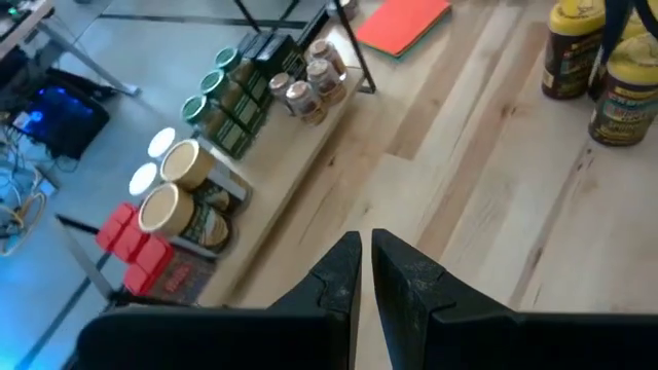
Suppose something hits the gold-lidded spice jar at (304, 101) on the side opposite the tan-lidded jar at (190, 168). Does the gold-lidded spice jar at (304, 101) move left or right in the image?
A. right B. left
B. left
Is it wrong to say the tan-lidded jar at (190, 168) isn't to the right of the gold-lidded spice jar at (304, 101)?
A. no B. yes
A. no
